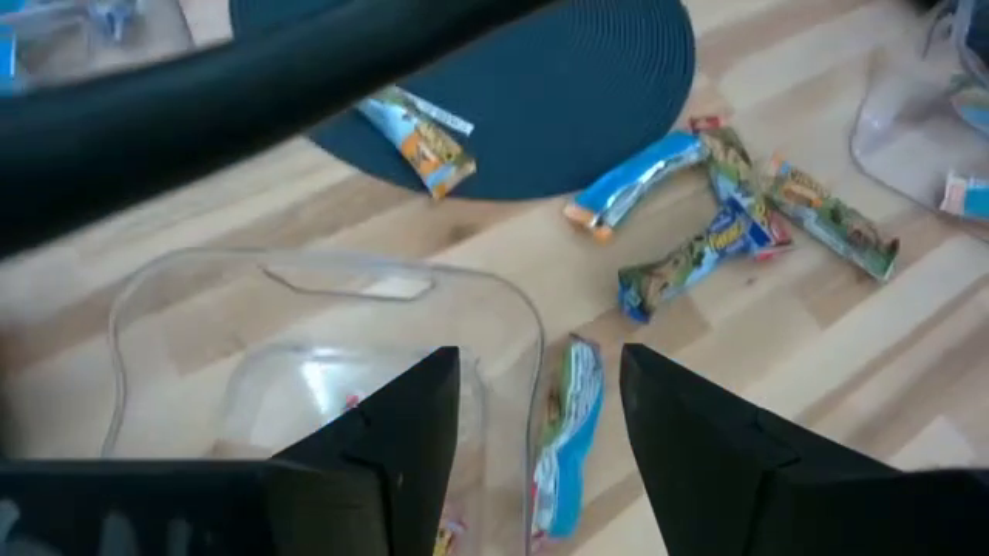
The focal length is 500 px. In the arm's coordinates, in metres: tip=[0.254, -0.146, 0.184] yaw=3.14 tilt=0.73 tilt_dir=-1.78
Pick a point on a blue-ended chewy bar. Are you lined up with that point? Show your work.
Blue-ended chewy bar: at (606, 201)
Where the gripper would land if lowered straight down: (455, 435)
Gap right in the image ≈ 0.099 m
Gap up in the image ≈ 0.155 m
Image right, in the arm's axes = (cos(yaw), sin(yaw)) = (cos(3.14), sin(3.14)) = (-1.000, 0.002)
Image up, in the arm's axes = (-sin(yaw), cos(yaw)) = (-0.002, -1.000)
Move = gap right · image right + gap up · image up = 0.099 · (-1.000, 0.002) + 0.155 · (-0.002, -1.000) = (-0.099, -0.155) m
New position = tip + move = (0.254, -0.146) + (-0.099, -0.155) = (0.155, -0.301) m
Distance to move = √((-0.099)² + (-0.155)²) = 0.184 m
Lined up (within 0.02 m)? 0.184 ≥ 0.02, so no
